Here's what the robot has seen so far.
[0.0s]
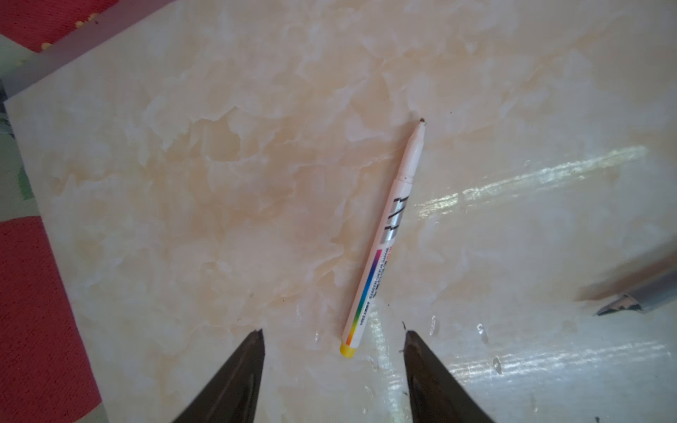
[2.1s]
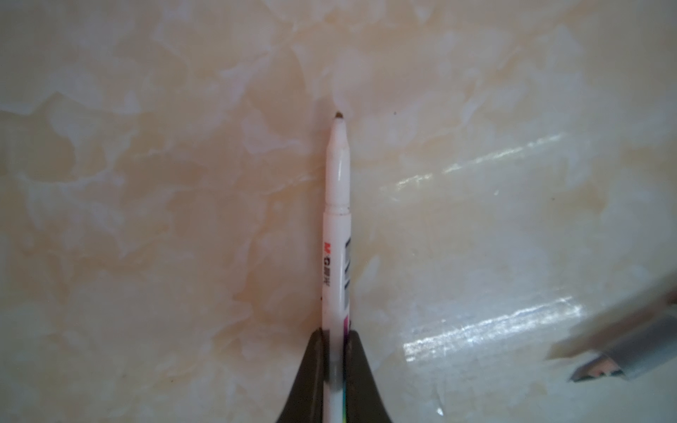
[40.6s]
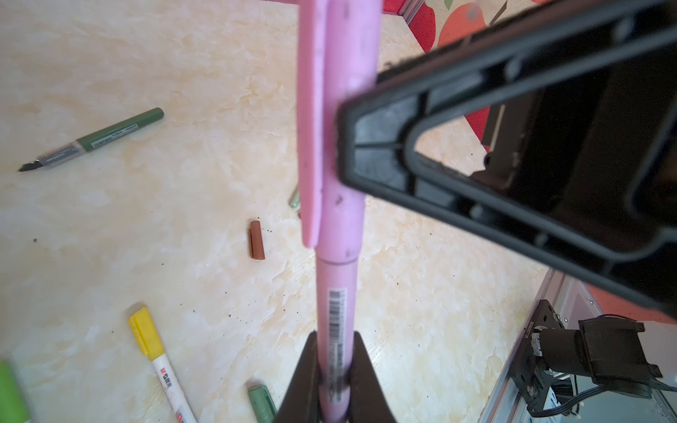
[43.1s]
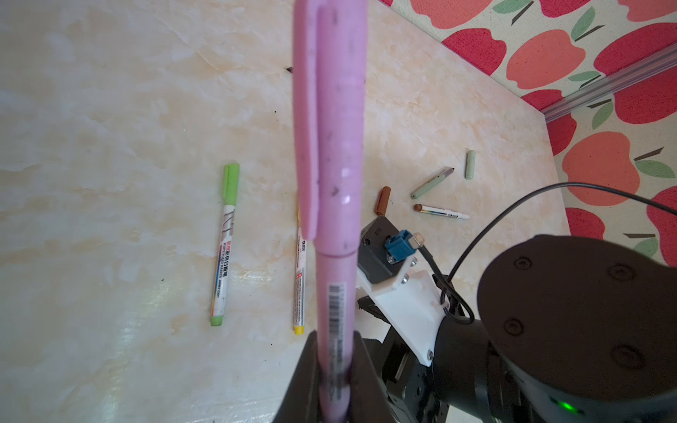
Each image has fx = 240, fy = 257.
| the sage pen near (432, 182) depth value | 38 cm |
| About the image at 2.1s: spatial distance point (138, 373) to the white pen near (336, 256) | 10 cm |
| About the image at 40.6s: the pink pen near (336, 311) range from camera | 6 cm |
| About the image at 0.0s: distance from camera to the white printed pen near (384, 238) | 13 cm |
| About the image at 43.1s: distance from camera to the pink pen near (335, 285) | 6 cm |
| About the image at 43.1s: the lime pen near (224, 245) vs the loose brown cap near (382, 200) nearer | The lime pen |
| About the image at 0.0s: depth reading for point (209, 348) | 17 cm |
